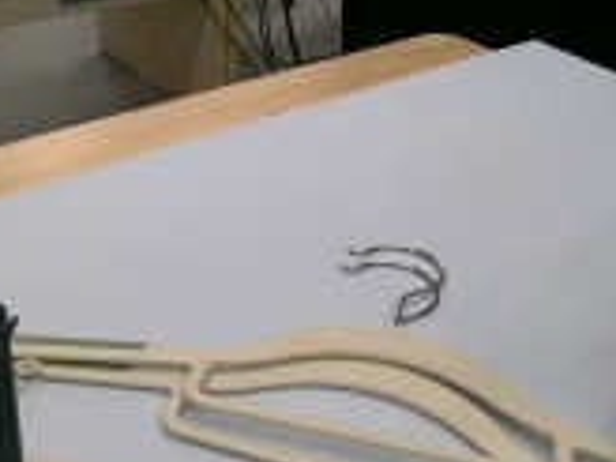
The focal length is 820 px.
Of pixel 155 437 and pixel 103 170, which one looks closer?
pixel 155 437

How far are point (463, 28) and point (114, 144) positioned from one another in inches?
42.88

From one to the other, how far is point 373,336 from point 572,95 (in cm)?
33.7

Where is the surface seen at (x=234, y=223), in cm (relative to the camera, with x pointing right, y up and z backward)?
(-4.1, 0.4, -45.1)

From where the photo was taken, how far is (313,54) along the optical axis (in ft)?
6.754

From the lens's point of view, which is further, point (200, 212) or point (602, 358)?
point (200, 212)

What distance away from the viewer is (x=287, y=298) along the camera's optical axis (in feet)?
1.306

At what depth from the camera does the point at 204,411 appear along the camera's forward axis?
1.080 ft

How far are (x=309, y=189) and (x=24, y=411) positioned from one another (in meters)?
0.224

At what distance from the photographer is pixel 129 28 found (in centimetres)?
208.3

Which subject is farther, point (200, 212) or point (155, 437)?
point (200, 212)

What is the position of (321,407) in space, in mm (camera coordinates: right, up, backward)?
(5, -74, -337)

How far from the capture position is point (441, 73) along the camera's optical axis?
651mm

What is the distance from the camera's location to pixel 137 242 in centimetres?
43.0

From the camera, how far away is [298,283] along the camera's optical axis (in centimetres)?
40.8

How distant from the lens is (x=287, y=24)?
6.448 feet

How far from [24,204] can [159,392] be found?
17.2 centimetres

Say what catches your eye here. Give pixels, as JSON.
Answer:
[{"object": "hangers", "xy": [362, 411]}]
